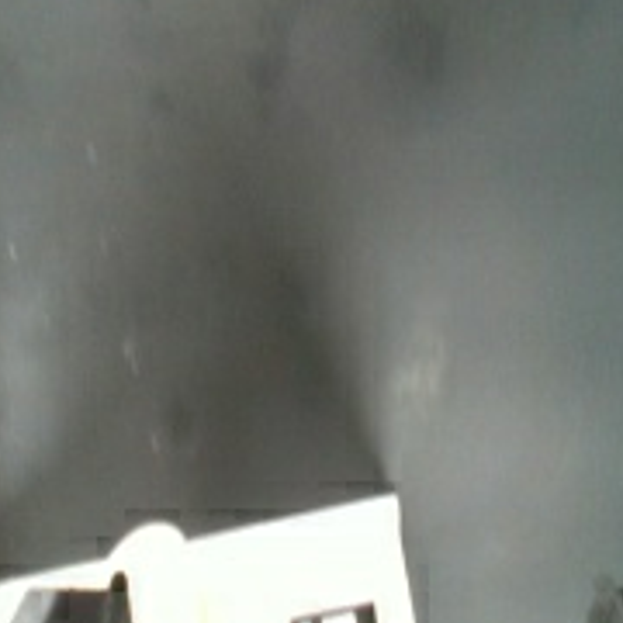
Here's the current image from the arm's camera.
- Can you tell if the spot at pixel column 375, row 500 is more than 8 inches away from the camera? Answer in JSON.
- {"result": false}
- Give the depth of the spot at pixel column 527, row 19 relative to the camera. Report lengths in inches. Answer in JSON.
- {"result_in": 4.7}
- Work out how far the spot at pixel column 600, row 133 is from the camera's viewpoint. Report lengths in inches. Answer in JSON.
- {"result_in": 4.9}
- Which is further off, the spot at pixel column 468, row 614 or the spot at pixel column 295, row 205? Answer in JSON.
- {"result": "spot at pixel column 468, row 614"}
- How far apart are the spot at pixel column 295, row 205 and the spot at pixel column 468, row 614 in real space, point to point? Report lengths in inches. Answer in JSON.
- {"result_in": 3.3}
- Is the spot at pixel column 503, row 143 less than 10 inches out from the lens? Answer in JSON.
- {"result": true}
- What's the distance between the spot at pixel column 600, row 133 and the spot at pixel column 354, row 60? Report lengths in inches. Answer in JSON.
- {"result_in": 2.3}
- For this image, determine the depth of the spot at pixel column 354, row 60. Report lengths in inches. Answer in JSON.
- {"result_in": 4.7}
